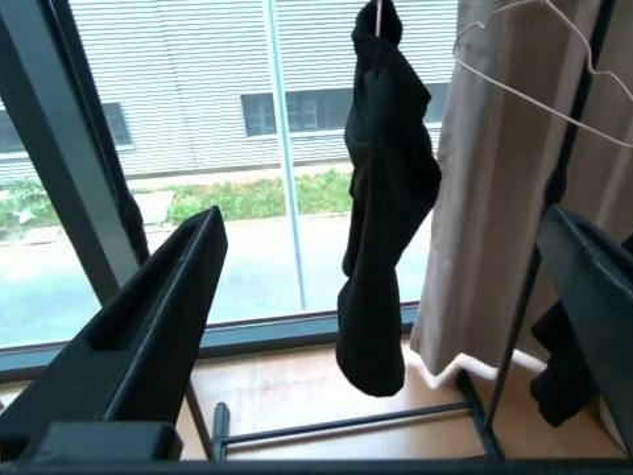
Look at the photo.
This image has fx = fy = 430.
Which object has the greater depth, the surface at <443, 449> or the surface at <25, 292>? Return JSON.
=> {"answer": "surface at <25, 292>"}
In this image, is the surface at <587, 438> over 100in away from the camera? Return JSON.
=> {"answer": false}
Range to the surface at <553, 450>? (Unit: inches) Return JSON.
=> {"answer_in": 44.0}
